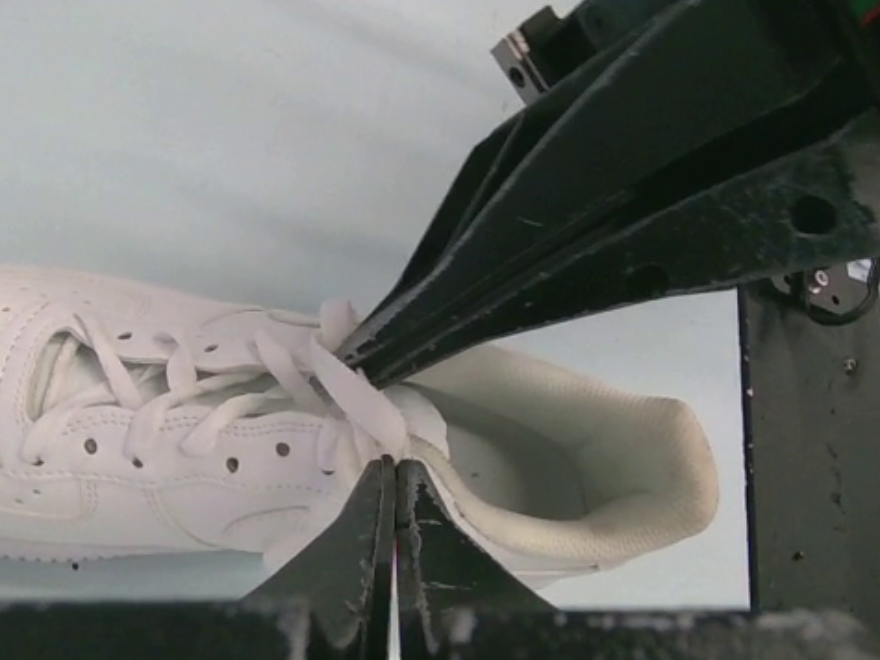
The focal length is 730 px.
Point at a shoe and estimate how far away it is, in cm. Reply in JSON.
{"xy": [2, 412], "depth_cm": 19.1}
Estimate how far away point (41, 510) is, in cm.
20.3
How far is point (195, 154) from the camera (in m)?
0.314
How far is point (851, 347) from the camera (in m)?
0.444
